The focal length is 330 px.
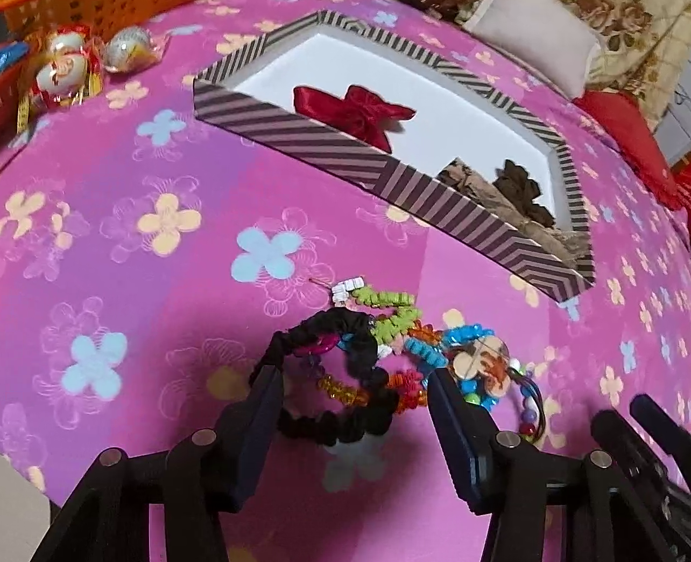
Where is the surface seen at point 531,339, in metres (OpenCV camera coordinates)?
(0.133, 0.040, 0.207)

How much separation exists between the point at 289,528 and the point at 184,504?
9.5cm

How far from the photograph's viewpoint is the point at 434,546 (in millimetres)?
129

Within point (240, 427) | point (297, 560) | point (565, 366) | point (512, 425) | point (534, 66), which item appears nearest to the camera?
point (240, 427)

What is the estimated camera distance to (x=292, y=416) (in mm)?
144

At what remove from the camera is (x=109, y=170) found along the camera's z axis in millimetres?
171

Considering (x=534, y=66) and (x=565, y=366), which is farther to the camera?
(x=534, y=66)

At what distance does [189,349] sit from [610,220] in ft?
1.66

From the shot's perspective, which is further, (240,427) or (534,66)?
(534,66)

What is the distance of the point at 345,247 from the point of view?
19.5 centimetres

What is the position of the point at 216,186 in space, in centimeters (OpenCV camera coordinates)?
(-8.0, -5.8, 18.8)

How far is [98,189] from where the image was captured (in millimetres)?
163

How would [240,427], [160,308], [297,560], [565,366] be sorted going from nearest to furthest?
[240,427]
[297,560]
[160,308]
[565,366]

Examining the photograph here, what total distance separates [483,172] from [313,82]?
0.571ft

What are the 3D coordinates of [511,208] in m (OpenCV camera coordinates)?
(0.124, -0.055, 0.223)

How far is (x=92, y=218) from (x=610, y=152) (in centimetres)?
86.3

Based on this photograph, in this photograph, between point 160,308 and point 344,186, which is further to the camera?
point 344,186

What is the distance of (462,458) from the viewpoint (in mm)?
73

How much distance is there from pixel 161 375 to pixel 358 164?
0.536 feet

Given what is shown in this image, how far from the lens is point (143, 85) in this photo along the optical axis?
213mm

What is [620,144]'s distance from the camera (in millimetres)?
564

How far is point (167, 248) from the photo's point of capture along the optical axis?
16.2 centimetres

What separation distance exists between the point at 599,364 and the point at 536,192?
163 mm
